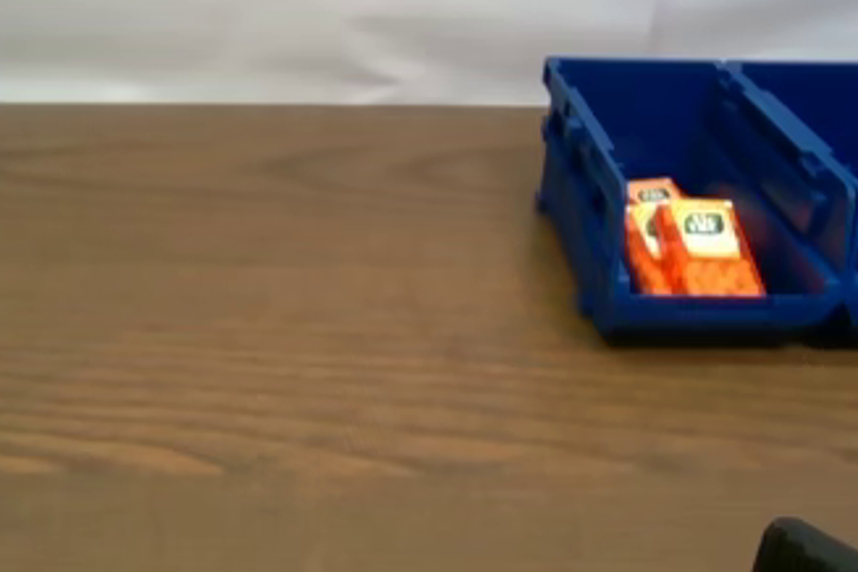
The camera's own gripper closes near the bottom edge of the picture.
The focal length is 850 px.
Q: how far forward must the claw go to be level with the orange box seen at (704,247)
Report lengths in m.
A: ~0.284 m
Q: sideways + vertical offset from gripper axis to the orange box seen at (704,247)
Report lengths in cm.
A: right by 15.4 cm, down by 9.5 cm
